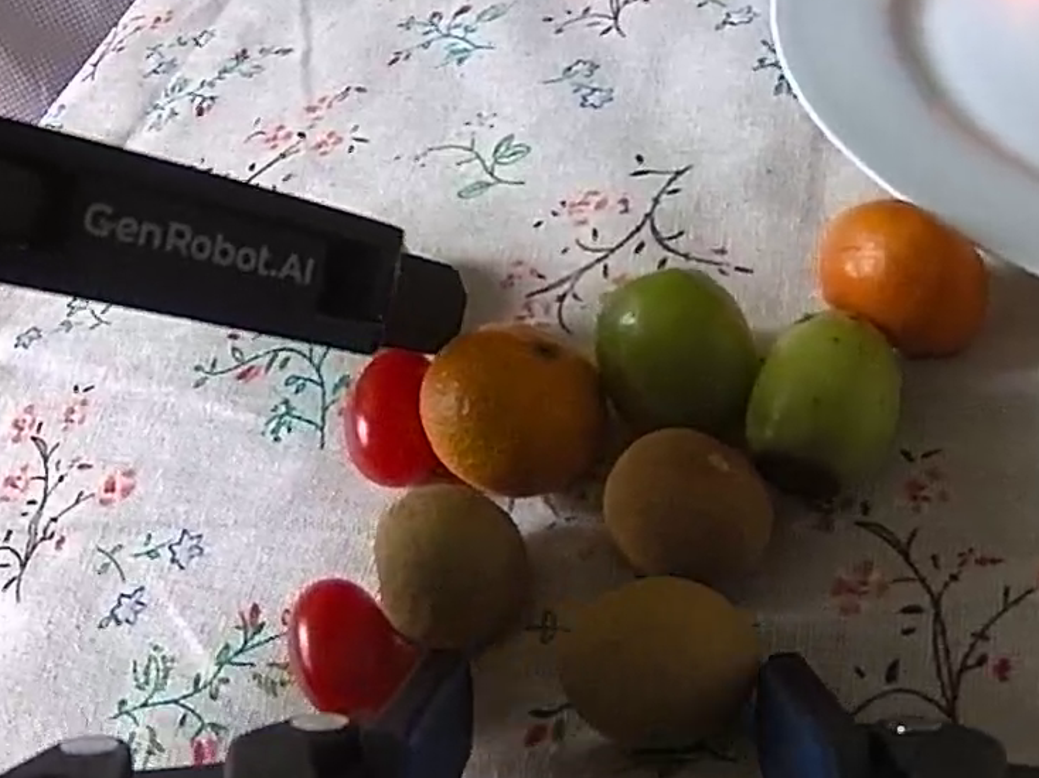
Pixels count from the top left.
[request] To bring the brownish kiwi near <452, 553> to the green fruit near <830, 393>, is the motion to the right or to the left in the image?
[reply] Right
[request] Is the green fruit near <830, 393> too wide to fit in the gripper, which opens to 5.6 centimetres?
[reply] No
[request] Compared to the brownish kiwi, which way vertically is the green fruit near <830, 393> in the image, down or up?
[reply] Up
